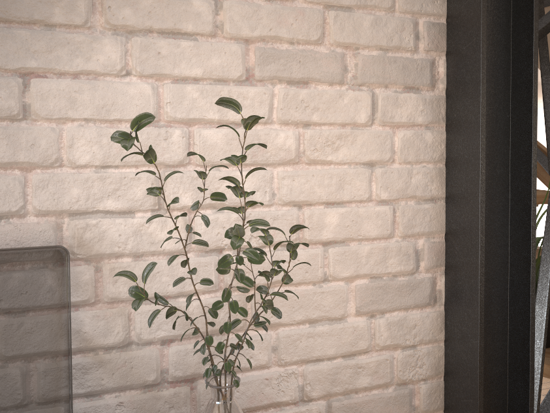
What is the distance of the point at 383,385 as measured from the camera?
1135 mm

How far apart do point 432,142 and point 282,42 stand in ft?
1.19

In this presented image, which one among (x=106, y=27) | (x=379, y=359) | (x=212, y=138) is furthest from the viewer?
(x=379, y=359)

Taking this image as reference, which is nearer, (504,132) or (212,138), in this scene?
(212,138)

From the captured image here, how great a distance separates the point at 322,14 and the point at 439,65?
27cm

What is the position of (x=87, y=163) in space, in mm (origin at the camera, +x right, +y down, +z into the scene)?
(-289, -66, 886)

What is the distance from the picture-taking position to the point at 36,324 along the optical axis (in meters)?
0.86

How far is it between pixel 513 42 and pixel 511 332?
58cm

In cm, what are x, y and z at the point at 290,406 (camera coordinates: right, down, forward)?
(3, 36, 106)

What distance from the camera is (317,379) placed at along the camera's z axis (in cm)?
108

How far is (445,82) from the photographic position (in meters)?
1.13

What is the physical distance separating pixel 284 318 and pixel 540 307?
0.86 meters

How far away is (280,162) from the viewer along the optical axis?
1012 millimetres

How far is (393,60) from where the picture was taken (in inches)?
42.7

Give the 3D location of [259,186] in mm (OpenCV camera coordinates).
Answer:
(-26, -35, 1000)

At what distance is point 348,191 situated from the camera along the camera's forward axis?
1069 mm

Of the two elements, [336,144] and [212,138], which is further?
[336,144]

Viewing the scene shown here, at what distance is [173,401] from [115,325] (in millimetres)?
165

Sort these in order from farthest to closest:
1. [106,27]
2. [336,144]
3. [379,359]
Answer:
[379,359] > [336,144] > [106,27]

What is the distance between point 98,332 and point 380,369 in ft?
1.76

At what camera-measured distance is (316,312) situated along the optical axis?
1.06 metres

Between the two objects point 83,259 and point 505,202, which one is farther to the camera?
point 505,202

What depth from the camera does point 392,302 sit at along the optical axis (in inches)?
44.4
